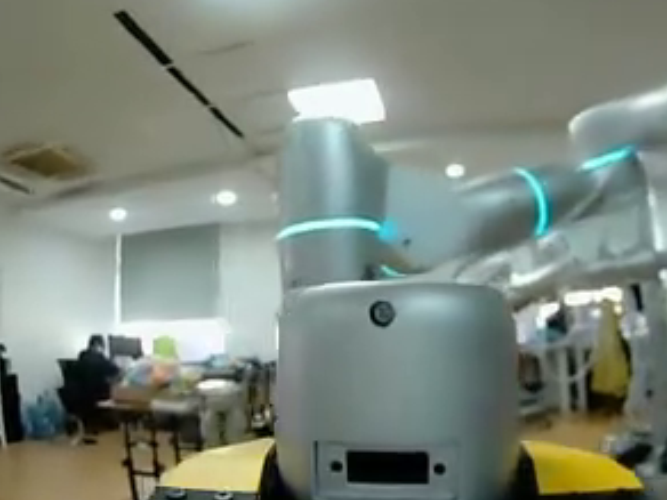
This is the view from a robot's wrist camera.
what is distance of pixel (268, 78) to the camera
299.4 cm
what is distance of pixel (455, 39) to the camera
262.3 cm
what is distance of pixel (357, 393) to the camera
8.0 cm
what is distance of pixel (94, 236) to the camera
551.6 cm
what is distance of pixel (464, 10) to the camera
234.3 cm
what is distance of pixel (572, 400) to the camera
415.1 cm
